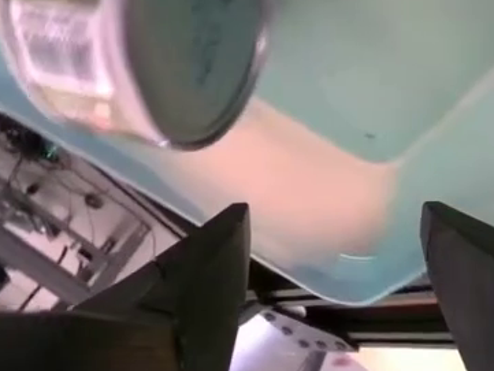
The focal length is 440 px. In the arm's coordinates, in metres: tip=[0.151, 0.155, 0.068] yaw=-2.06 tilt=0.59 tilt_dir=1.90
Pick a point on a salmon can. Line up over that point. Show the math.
Salmon can: at (134, 13)
Going straight down, the gripper lands at: (412, 52)
Error right in the picture ≈ -0.051 m
Error up in the picture ≈ 0.043 m
Picture right, in the arm's axes = (cos(yaw), sin(yaw)) = (cos(-2.06), sin(-2.06)) = (-0.470, -0.883)
Picture up, in the arm's axes = (-sin(yaw), cos(yaw)) = (0.883, -0.470)
Move = error right × picture right + error up × picture up = -0.051 × (-0.470, -0.883) + 0.043 × (0.883, -0.470) = (0.062, 0.025) m
Target = tip + move = (0.151, 0.155) + (0.062, 0.025) = (0.213, 0.180) m
Length of the move = √(0.062² + 0.025²) = 0.067 m
Lined up before the move (within 0.02 m)? 0.067 ≥ 0.02, so no
